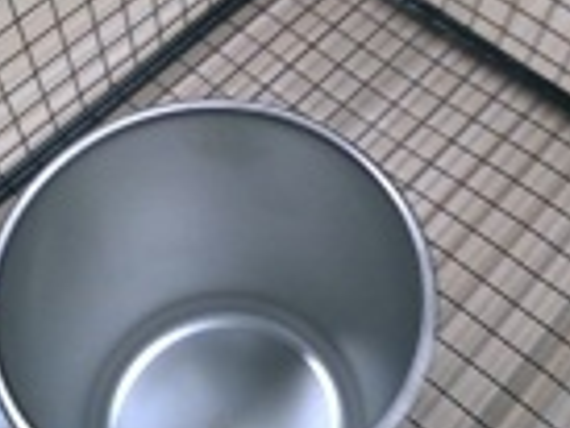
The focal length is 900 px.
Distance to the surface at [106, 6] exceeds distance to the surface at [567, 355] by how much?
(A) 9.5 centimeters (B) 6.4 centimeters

(B)

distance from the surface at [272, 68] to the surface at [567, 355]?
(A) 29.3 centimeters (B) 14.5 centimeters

(B)

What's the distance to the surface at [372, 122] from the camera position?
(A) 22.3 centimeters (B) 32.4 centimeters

(B)

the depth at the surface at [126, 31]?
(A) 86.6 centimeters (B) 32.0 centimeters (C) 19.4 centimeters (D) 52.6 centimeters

(B)

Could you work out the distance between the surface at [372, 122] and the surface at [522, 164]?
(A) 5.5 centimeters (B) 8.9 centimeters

(A)

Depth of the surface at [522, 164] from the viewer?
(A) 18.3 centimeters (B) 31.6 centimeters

(B)

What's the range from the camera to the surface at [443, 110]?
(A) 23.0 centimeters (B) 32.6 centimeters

(B)

